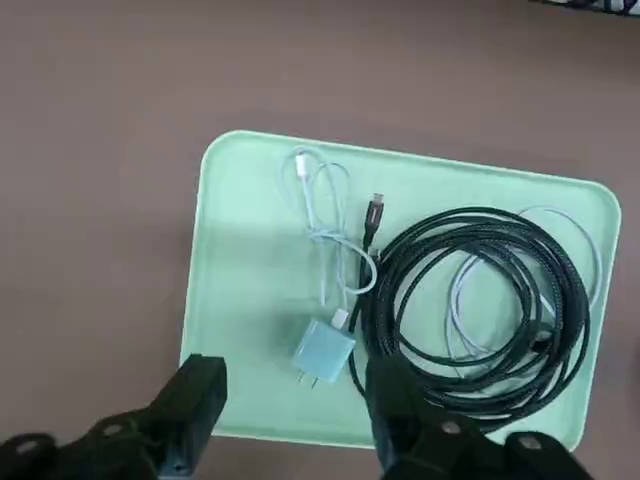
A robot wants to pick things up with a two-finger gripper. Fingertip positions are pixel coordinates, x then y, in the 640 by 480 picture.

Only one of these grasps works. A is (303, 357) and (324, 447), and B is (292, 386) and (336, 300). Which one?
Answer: B

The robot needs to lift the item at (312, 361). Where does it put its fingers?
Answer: [[289, 332], [354, 362]]

